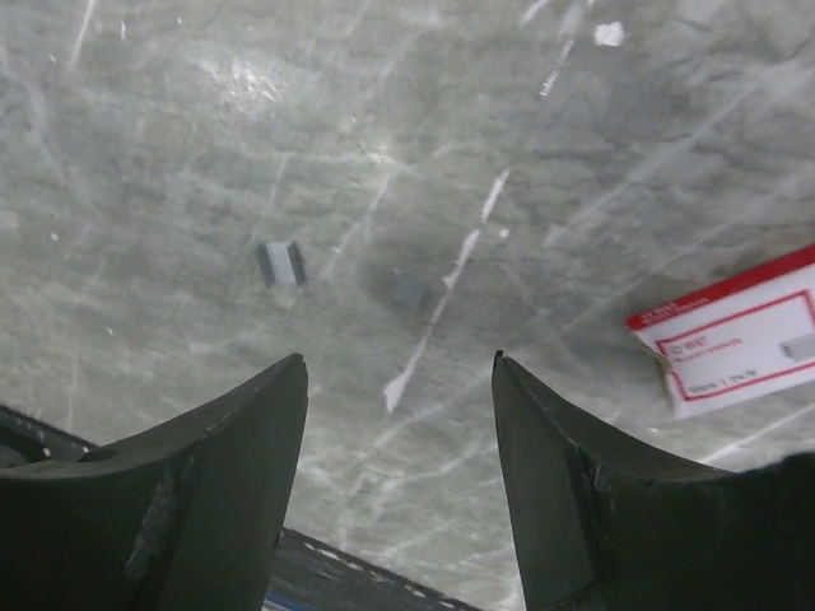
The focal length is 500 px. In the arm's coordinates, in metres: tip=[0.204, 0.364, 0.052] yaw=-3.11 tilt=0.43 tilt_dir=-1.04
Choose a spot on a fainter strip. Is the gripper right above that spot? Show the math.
Fainter strip: pixel (408, 290)
Where the gripper would land: (424, 308)
Error right in the image ≈ -0.006 m
Error up in the image ≈ 0.006 m
Image right, in the arm's axes = (cos(yaw), sin(yaw)) = (cos(-3.11), sin(-3.11)) = (-1.000, -0.032)
Image up, in the arm's axes = (-sin(yaw), cos(yaw)) = (0.032, -1.000)
Move = error right × image right + error up × image up = -0.006 × (-1.000, -0.032) + 0.006 × (0.032, -1.000) = (0.006, -0.006) m
Target = tip + move = (0.204, 0.364) + (0.006, -0.006) = (0.210, 0.358) m
Length of the move = √(0.006² + (-0.006)²) = 0.008 m
Lined up (within 0.02 m)? 0.008 < 0.02, so yes
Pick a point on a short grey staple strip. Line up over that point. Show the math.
Short grey staple strip: pixel (280, 262)
Where the gripper would land: (424, 308)
Error right in the image ≈ -0.053 m
Error up in the image ≈ 0.014 m
Image right, in the arm's axes = (cos(yaw), sin(yaw)) = (cos(-3.11), sin(-3.11)) = (-1.000, -0.032)
Image up, in the arm's axes = (-sin(yaw), cos(yaw)) = (0.032, -1.000)
Move = error right × image right + error up × image up = -0.053 × (-1.000, -0.032) + 0.014 × (0.032, -1.000) = (0.053, -0.012) m
Target = tip + move = (0.204, 0.364) + (0.053, -0.012) = (0.257, 0.352) m
Length of the move = √(0.053² + (-0.012)²) = 0.054 m
Lined up before moving (within 0.02 m)? 0.054 ≥ 0.02, so no
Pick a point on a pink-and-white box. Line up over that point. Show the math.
Pink-and-white box: pixel (739, 334)
Where the gripper would land: (424, 308)
Error right in the image ≈ 0.098 m
Error up in the image ≈ 0.008 m (measured parallel to the ground, though from here the point appears below the landing spot)
Image right, in the arm's axes = (cos(yaw), sin(yaw)) = (cos(-3.11), sin(-3.11)) = (-1.000, -0.032)
Image up, in the arm's axes = (-sin(yaw), cos(yaw)) = (0.032, -1.000)
Move = error right × image right + error up × image up = 0.098 × (-1.000, -0.032) + 0.008 × (0.032, -1.000) = (-0.098, -0.011) m
Target = tip + move = (0.204, 0.364) + (-0.098, -0.011) = (0.106, 0.353) m
Length of the move = √((-0.098)² + (-0.011)²) = 0.099 m
Lined up before moving (within 0.02 m)? 0.099 ≥ 0.02, so no
